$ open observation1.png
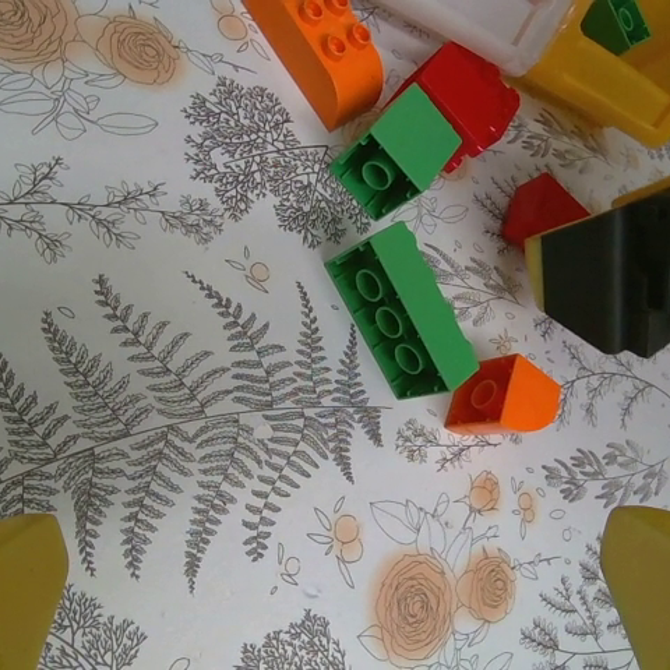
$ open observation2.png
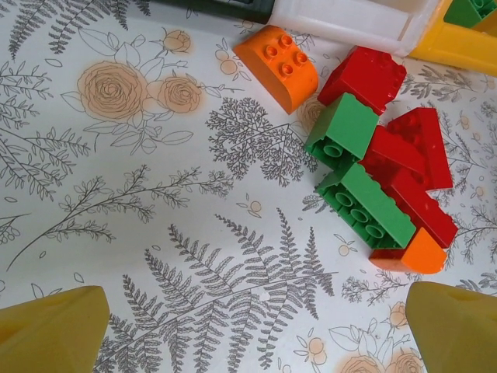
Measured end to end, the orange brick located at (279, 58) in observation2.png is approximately 5.9 cm.
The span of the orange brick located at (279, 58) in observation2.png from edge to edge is 3.7 cm.
